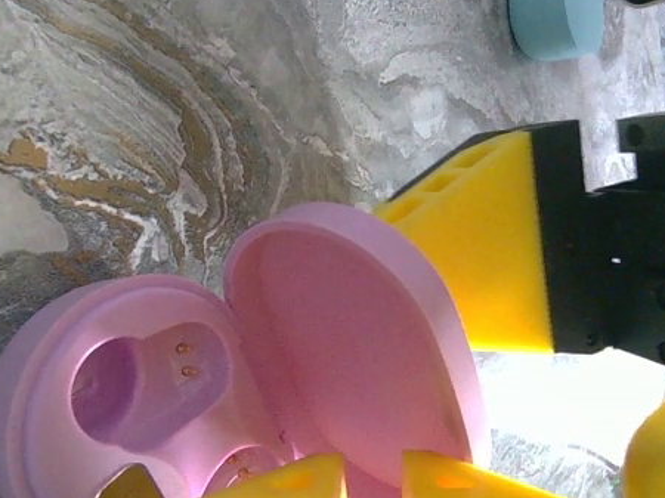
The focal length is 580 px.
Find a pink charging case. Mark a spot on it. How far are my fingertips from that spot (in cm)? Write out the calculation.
Where the fingertips would meet: at (370, 482), depth ≈ 9.3 cm
Pink charging case: at (333, 350), depth ≈ 9.6 cm
Ahead = object depth - fingertip depth = 9.6 - 9.3 = 0.3 cm
Right of the fingertips ≈ -0.6 cm
Down from the fingertips ≈ -2.1 cm
Straight-line distance = sqrt(ahead^2 + right^2 + down^2) = sqrt(0.3^2 + (-0.6)^2 + (-2.1)^2) = 2.2 cm
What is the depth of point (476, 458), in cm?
8.5
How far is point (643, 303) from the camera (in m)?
0.145
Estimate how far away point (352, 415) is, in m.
0.100
